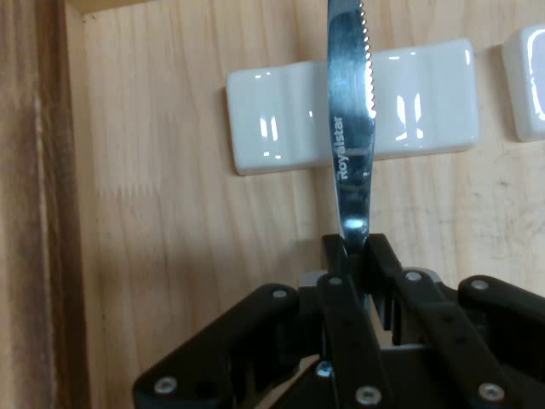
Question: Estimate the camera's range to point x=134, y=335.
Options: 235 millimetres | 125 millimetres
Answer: 235 millimetres

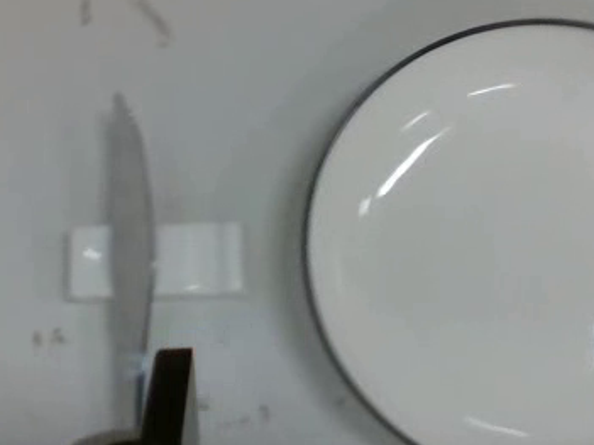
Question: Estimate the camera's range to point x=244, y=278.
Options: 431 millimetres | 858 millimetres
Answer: 431 millimetres

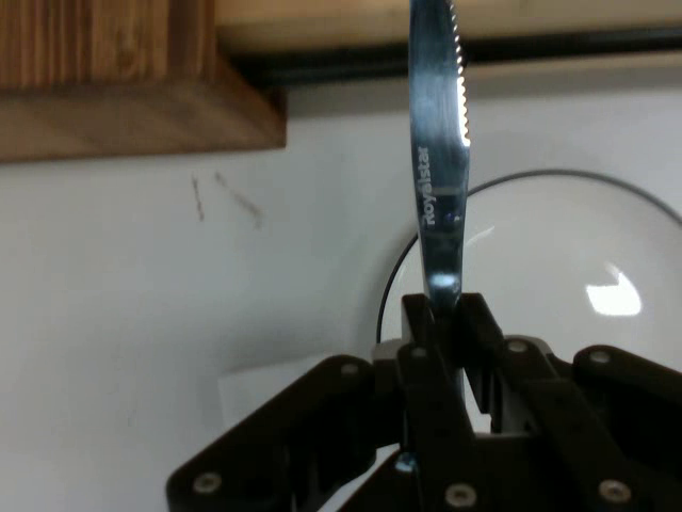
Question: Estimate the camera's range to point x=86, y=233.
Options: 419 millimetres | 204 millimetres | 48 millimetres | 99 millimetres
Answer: 419 millimetres

